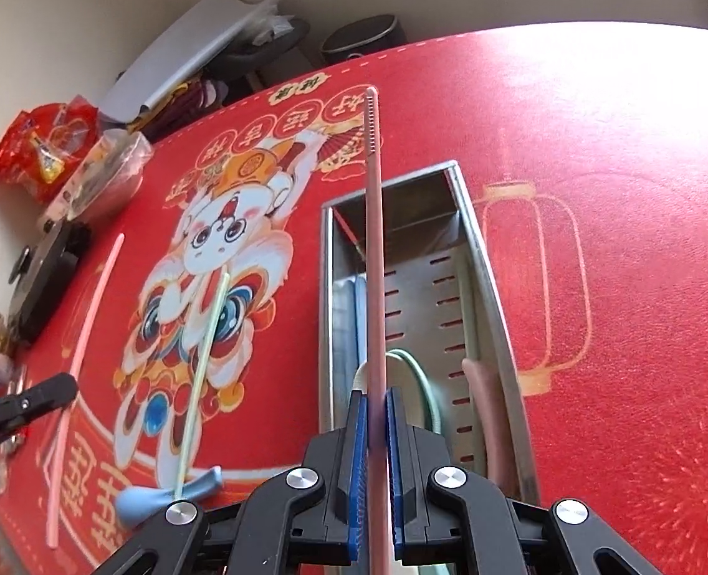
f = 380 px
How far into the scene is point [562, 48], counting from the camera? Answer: 32.9 cm.
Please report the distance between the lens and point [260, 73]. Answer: 111.8 cm.
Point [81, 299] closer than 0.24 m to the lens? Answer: No.
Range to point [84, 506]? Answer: 27.4 cm.
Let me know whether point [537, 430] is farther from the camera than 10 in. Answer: No.
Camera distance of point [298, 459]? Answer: 21.7 cm.
